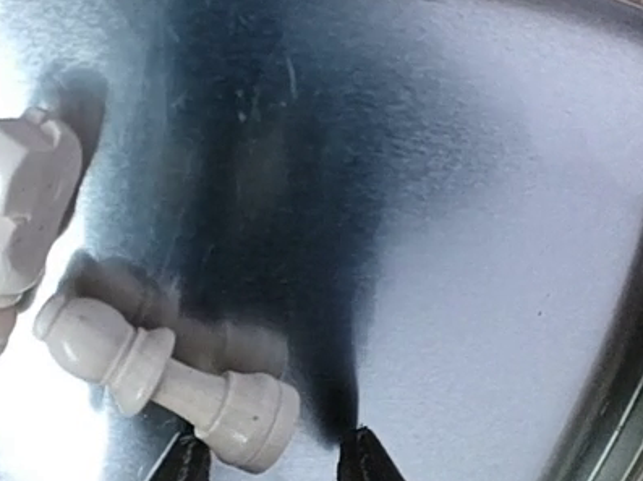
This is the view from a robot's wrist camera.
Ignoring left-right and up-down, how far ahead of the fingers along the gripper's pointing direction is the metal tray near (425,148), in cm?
About 1.6 cm.
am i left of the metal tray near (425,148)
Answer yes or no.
Yes
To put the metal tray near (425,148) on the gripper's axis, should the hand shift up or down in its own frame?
Up.
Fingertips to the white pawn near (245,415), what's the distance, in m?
About 0.021 m.
